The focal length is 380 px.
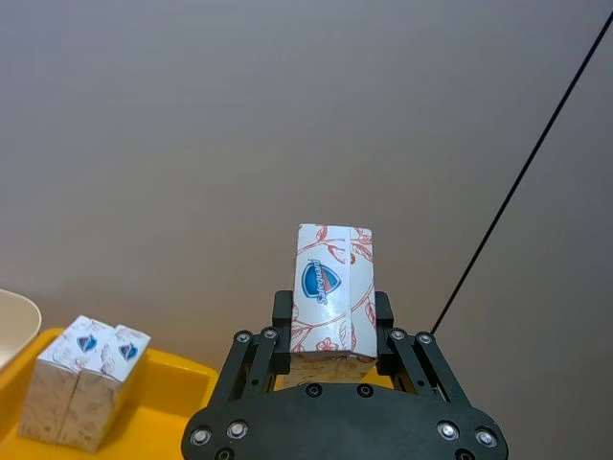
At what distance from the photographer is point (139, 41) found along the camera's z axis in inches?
11.68

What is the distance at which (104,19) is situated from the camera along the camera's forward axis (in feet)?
0.955

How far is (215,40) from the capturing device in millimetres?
295

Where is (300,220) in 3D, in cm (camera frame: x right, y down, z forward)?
(-0.8, -0.9, 35.3)

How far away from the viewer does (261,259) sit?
1.215 feet

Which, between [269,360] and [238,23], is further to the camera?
[238,23]

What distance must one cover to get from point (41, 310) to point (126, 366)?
0.149 metres

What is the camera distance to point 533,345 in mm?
403

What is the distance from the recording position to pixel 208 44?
0.973ft

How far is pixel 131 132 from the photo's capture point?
325mm

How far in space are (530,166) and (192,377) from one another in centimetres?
38.3

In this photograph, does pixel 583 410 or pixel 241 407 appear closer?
pixel 241 407

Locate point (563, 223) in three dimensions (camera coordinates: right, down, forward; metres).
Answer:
(0.239, -0.006, 0.349)

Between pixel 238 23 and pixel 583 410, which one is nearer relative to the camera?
pixel 238 23

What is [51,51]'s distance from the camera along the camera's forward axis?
0.987ft

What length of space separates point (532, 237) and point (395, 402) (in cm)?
30.4

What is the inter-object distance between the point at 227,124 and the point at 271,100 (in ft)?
0.141
